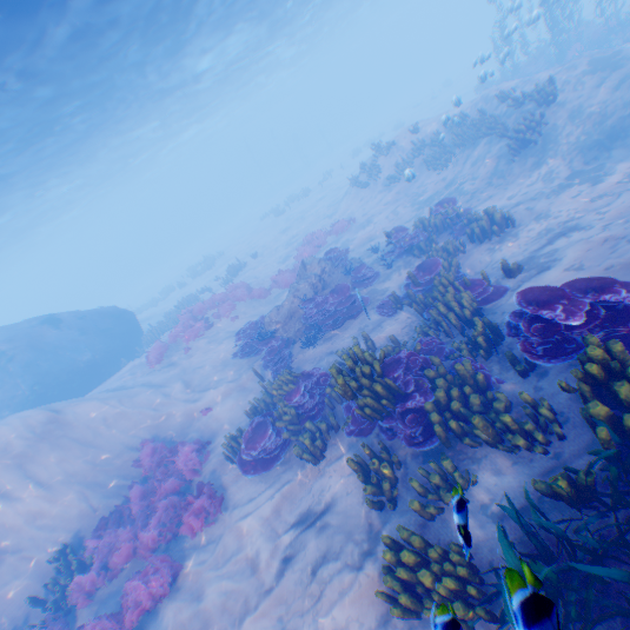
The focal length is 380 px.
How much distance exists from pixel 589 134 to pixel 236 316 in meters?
15.6

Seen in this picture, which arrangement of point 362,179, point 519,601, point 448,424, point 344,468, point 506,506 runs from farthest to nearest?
point 362,179 → point 344,468 → point 448,424 → point 506,506 → point 519,601

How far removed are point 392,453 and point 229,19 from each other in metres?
26.9

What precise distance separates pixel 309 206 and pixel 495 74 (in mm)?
20948

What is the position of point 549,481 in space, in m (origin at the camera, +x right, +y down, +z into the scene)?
(2.71, 1.93, 4.24)

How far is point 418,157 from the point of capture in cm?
2155

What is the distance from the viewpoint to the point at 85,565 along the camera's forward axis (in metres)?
9.50

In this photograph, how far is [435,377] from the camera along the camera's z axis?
7.19m

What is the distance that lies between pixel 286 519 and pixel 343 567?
1905 mm

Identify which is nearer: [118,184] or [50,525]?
[50,525]

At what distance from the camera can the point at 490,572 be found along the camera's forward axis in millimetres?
4611

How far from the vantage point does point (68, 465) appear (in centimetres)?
1115

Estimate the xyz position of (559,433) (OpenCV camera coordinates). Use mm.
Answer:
(3278, 1605, 4952)

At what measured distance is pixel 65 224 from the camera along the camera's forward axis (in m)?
54.0

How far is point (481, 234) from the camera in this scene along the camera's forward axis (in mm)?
12295

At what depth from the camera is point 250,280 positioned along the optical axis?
79.1 ft

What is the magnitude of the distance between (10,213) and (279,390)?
1306 inches

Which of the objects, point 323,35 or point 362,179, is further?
point 323,35

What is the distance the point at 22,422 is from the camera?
11.7m

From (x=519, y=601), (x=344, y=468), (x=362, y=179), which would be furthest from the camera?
(x=362, y=179)

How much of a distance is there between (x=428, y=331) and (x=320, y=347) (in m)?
4.55

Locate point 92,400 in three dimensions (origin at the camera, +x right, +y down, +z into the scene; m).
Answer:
(-7.90, 3.10, 13.26)

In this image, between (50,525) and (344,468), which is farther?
(50,525)
